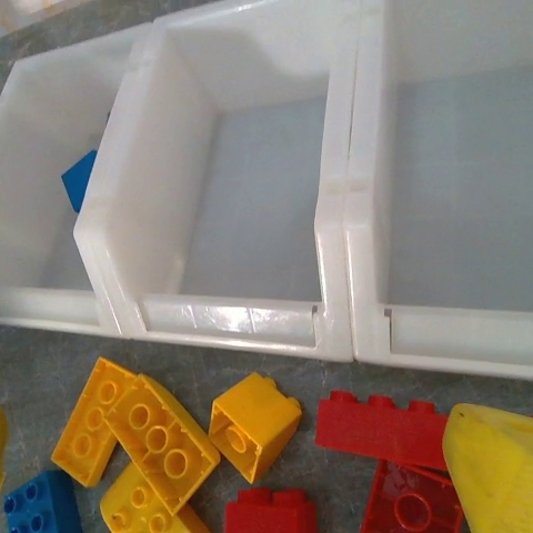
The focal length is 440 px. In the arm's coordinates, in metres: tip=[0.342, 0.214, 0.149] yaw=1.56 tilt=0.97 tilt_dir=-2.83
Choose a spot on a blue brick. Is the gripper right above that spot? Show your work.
Blue brick: pixel (42, 504)
Going straight down, the gripper lands at: (332, 446)
Error right in the image ≈ -0.161 m
Error up in the image ≈ -0.026 m
Image right, in the arm's axes = (cos(yaw), sin(yaw)) = (cos(1.56), sin(1.56)) = (0.011, 1.000)
Image up, in the arm's axes = (-sin(yaw), cos(yaw)) = (-1.000, 0.011)
Move = error right × image right + error up × image up = -0.161 × (0.011, 1.000) + (-0.026) × (-1.000, 0.011) = (0.024, -0.161) m
New position = tip + move = (0.342, 0.214) + (0.024, -0.161) = (0.366, 0.053) m
Length of the move = √(0.024² + (-0.161)²) = 0.163 m
Lined up (within 0.02 m)? 0.163 ≥ 0.02, so no
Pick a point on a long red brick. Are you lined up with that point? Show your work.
Long red brick: pixel (383, 426)
Going straight down, the gripper lands at: (332, 446)
Error right in the image ≈ 0.021 m
Error up in the image ≈ 0.006 m
Image right, in the arm's axes = (cos(yaw), sin(yaw)) = (cos(1.56), sin(1.56)) = (0.011, 1.000)
Image up, in the arm's axes = (-sin(yaw), cos(yaw)) = (-1.000, 0.011)
Move = error right × image right + error up × image up = 0.021 × (0.011, 1.000) + 0.006 × (-1.000, 0.011) = (-0.006, 0.021) m
New position = tip + move = (0.342, 0.214) + (-0.006, 0.021) = (0.336, 0.235) m
Length of the move = √((-0.006)² + 0.021²) = 0.022 m
Lined up (within 0.02 m)? 0.022 ≥ 0.02, so no
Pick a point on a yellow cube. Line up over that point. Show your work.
Yellow cube: pixel (252, 422)
Going straight down, the gripper lands at: (332, 446)
Error right in the image ≈ -0.035 m
Error up in the image ≈ 0.011 m
Image right, in the arm's axes = (cos(yaw), sin(yaw)) = (cos(1.56), sin(1.56)) = (0.011, 1.000)
Image up, in the arm's axes = (-sin(yaw), cos(yaw)) = (-1.000, 0.011)
Move = error right × image right + error up × image up = -0.035 × (0.011, 1.000) + 0.011 × (-1.000, 0.011) = (-0.011, -0.035) m
New position = tip + move = (0.342, 0.214) + (-0.011, -0.035) = (0.331, 0.179) m
Length of the move = √((-0.011)² + (-0.035)²) = 0.037 m
Already lined up (within 0.02 m)? 0.037 ≥ 0.02, so no
